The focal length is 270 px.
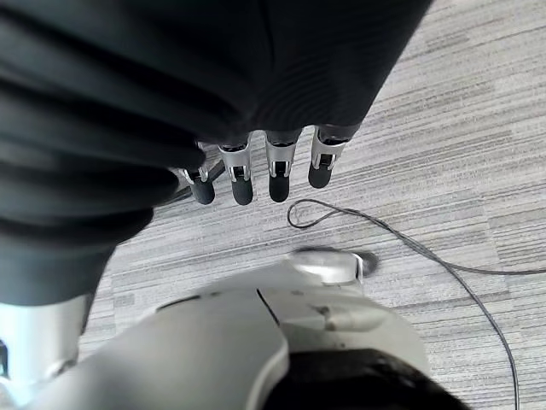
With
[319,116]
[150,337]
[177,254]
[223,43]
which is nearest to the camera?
[223,43]

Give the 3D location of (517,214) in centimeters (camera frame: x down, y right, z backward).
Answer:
(-0.6, 51.8, -54.1)

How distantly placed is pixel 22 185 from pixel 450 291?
69.8 centimetres

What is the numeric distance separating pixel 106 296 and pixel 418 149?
95.0 centimetres

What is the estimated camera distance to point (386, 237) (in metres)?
0.605

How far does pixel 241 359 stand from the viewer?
11.8 centimetres

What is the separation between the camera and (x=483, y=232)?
0.556m

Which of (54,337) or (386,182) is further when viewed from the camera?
(386,182)

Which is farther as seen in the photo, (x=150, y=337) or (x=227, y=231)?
(x=227, y=231)

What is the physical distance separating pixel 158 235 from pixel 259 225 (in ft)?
1.043

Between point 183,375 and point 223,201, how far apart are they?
0.640 metres

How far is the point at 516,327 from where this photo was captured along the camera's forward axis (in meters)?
0.531

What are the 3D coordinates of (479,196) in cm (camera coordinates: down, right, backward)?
(-4.4, 45.7, -56.2)

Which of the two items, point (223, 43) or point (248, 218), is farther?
point (248, 218)

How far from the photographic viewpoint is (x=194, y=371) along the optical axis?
0.116 meters

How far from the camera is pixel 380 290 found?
1.977ft

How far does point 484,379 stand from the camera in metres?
0.549

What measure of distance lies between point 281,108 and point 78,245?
0.073 meters

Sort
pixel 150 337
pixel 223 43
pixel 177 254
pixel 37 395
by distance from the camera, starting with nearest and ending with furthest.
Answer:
pixel 223 43 → pixel 150 337 → pixel 37 395 → pixel 177 254

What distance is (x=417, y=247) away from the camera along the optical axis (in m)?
0.587

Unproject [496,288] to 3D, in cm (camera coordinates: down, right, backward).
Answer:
(14.2, 47.7, -54.4)

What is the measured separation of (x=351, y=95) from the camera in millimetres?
63

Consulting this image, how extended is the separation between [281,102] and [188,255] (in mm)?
741
